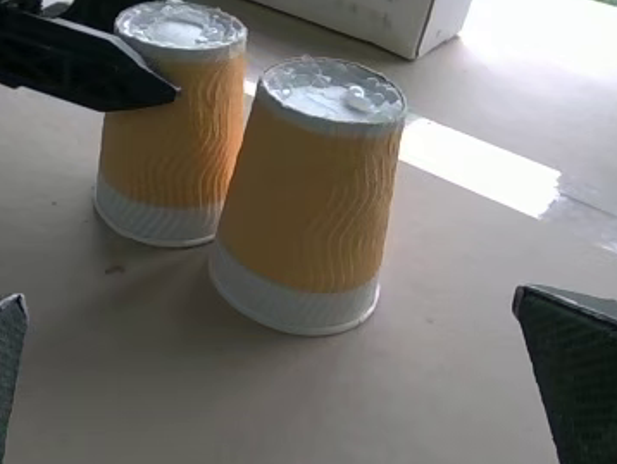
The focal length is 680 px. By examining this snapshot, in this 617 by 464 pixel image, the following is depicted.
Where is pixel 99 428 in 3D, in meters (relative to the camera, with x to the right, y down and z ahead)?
(-0.065, 0.062, 0.206)

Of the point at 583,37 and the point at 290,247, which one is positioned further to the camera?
the point at 583,37

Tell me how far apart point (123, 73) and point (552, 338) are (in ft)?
0.630

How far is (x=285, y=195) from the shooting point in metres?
0.235

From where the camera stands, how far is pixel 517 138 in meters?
0.407

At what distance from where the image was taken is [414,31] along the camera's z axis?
1.595ft

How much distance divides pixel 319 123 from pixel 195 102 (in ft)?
0.197

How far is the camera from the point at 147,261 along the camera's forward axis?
0.898ft

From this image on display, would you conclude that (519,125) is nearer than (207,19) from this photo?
No

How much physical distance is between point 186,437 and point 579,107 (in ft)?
1.144

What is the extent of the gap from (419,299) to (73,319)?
0.444 ft

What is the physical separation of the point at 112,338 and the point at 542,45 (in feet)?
1.393

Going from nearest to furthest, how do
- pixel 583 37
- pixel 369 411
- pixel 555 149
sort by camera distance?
pixel 369 411 < pixel 555 149 < pixel 583 37

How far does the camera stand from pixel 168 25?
26.1 cm

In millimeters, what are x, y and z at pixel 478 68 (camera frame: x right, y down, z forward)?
(113, -111, 485)

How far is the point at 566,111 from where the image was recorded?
1.462 feet

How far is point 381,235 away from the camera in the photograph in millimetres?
260

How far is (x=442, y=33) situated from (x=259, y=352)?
1.122 feet

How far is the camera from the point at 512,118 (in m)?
0.428

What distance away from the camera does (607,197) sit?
36.7 centimetres

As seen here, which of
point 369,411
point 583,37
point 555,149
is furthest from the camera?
point 583,37

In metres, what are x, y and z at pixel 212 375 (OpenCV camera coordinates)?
(-0.033, 0.049, 0.232)

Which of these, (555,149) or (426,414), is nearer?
(426,414)
